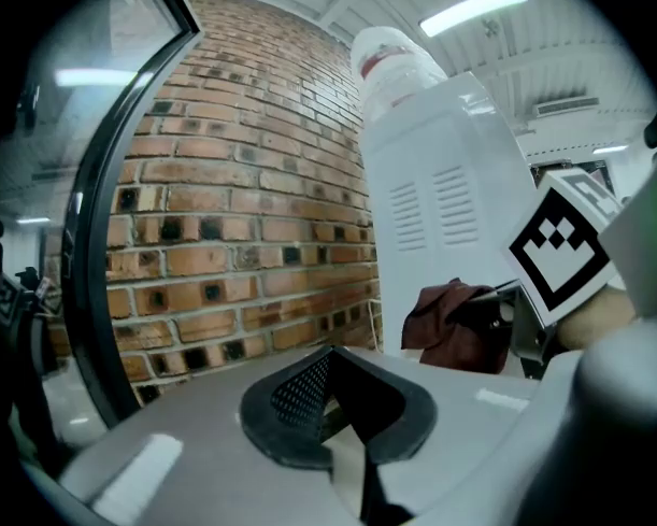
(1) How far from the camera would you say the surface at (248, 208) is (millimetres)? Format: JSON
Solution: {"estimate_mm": 310}
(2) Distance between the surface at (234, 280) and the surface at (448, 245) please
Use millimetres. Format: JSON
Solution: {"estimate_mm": 372}
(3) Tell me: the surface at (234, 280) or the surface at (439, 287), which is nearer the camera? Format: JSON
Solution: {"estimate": "surface at (439, 287)"}
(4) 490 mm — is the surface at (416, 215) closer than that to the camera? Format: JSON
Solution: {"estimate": true}
